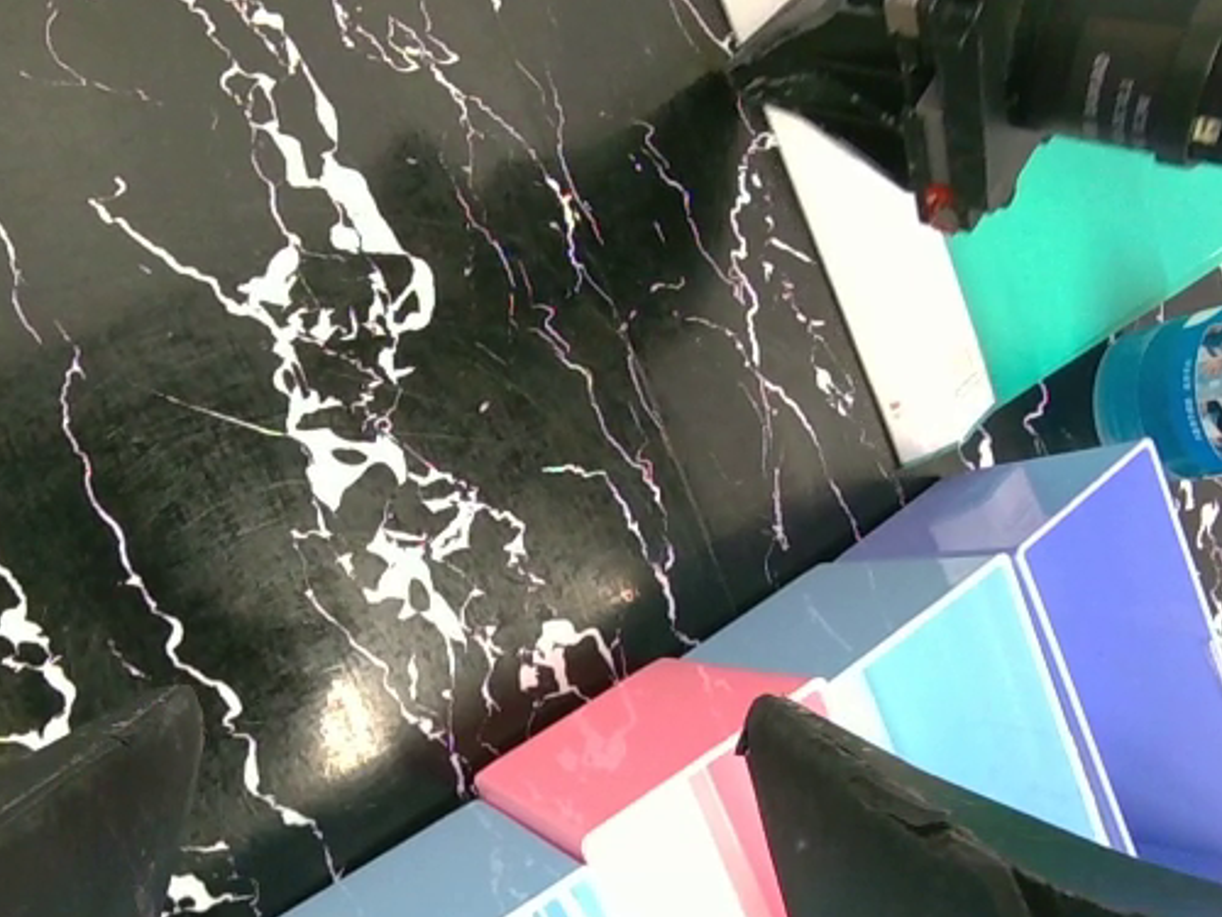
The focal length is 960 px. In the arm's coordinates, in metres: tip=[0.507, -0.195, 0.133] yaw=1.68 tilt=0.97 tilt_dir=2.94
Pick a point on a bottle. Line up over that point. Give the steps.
Bottle: pixel (1181, 382)
Spot straight below the gripper: (305, 674)
Error right in the image ≈ 0.316 m
Error up in the image ≈ 0.105 m
Image right, in the arm's axes = (cos(yaw), sin(yaw)) = (cos(1.68), sin(1.68)) = (-0.109, 0.994)
Image up, in the arm's axes = (-sin(yaw), cos(yaw)) = (-0.994, -0.109)
Move = error right × image right + error up × image up = 0.316 × (-0.109, 0.994) + 0.105 × (-0.994, -0.109) = (-0.139, 0.303) m
Goal = tip + move = (0.507, -0.195) + (-0.139, 0.303) = (0.368, 0.108) m
Distance to move = √((-0.139)² + 0.303²) = 0.333 m
Lined up before the move (within 0.02 m)? 0.333 ≥ 0.02, so no
